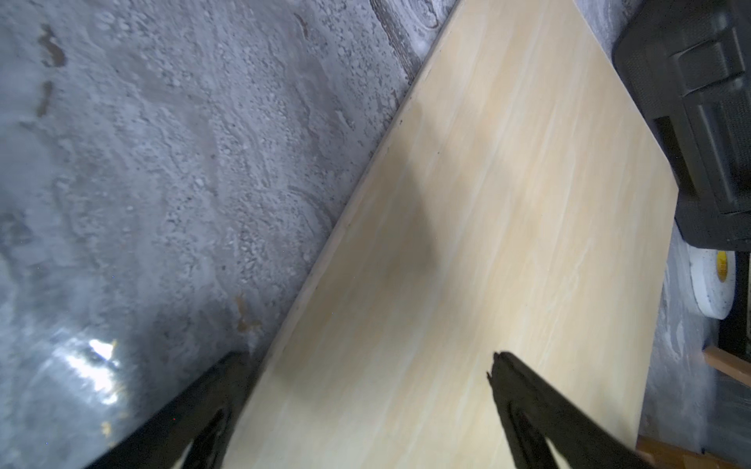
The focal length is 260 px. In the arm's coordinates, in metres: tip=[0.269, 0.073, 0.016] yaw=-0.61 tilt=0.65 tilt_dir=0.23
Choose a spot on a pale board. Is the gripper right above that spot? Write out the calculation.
Pale board: at (499, 240)
Where the gripper would land: (352, 350)
Error right in the image ≈ 0.088 m
Error up in the image ≈ 0.040 m
Image right, in the arm's axes = (cos(yaw), sin(yaw)) = (cos(-0.61), sin(-0.61)) = (0.820, -0.573)
Image up, in the arm's axes = (-sin(yaw), cos(yaw)) = (0.573, 0.820)
Move = error right × image right + error up × image up = 0.088 × (0.820, -0.573) + 0.040 × (0.573, 0.820) = (0.095, -0.018) m
New position = tip + move = (0.269, 0.073) + (0.095, -0.018) = (0.364, 0.055) m
Length of the move = √(0.095² + (-0.018)²) = 0.097 m
Lined up (within 0.02 m)? 0.097 ≥ 0.02, so no
